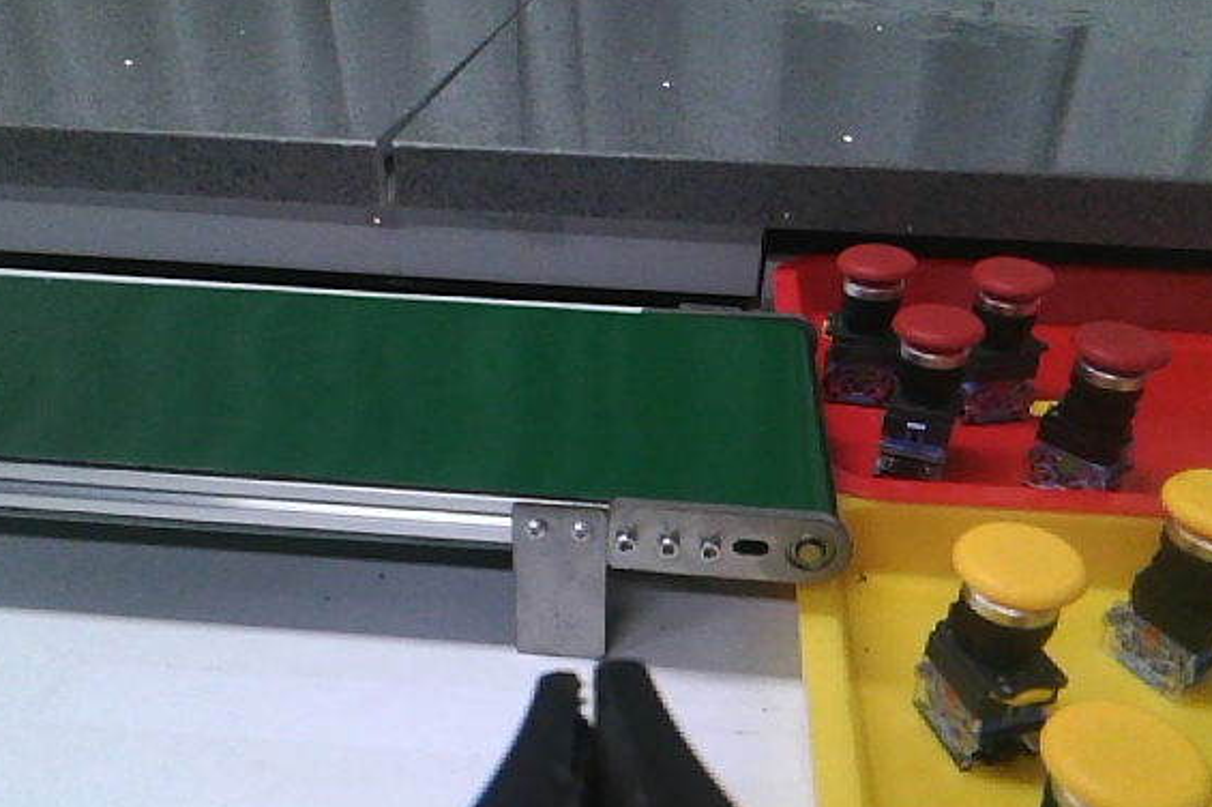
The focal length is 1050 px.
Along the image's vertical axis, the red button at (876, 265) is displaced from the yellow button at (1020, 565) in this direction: up.
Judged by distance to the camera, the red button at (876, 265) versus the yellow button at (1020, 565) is farther.
